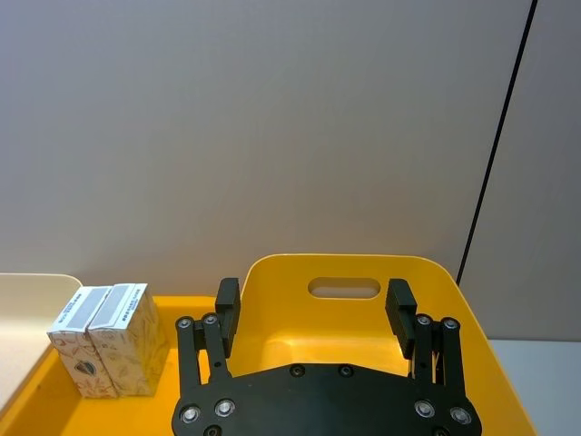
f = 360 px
Between pixel [446, 309] and pixel [306, 372], the greater distance from the camera belongs to pixel [446, 309].
A straight line from pixel [306, 372] to pixel [446, 309] would be 279 millimetres long.
The estimated distance from pixel [355, 243] to pixel [232, 270] is 139 millimetres.
Pixel [244, 187] lies at a distance from pixel [443, 211] of about 195 millimetres.
